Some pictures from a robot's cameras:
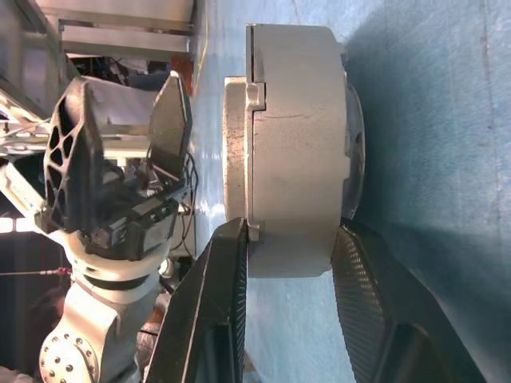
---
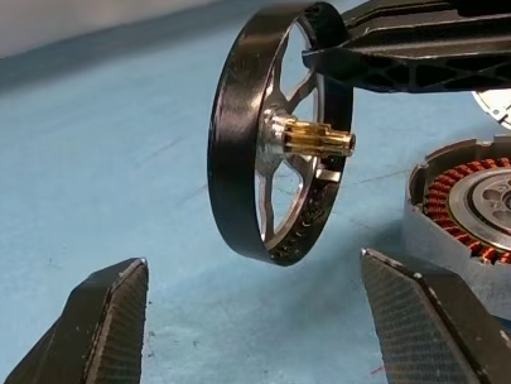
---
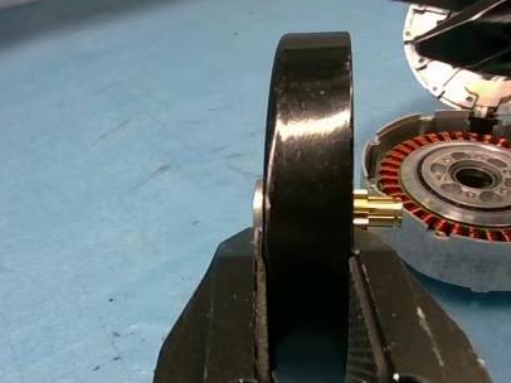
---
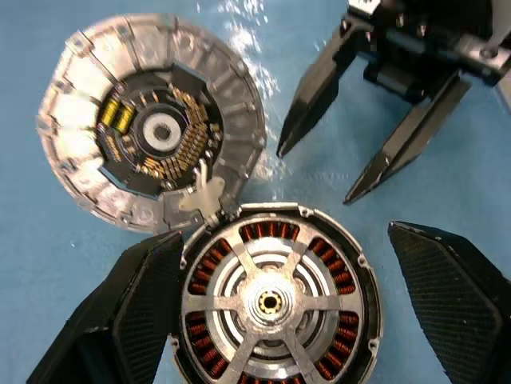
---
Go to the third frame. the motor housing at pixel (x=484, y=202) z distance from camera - 20 centimeters
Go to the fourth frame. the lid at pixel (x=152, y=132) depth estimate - 14 centimeters
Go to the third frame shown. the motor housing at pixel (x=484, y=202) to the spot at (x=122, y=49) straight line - 30 centimeters
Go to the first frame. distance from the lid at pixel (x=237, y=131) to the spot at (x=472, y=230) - 7 centimeters
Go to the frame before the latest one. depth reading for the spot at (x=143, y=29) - 42 centimeters
